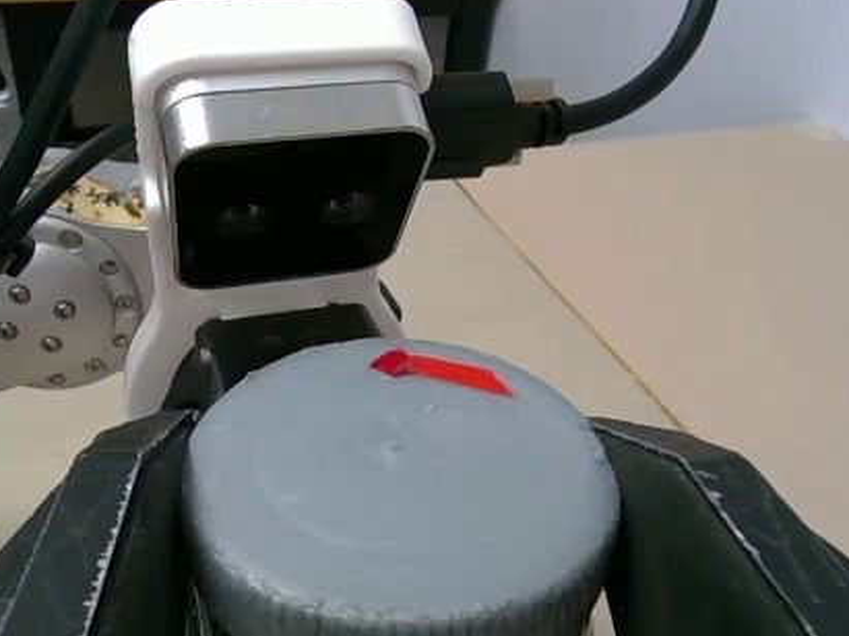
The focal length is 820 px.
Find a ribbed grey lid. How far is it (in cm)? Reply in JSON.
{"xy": [401, 535], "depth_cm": 8.0}
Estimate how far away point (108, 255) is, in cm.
21.0
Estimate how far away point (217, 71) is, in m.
0.116
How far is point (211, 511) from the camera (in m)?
0.083
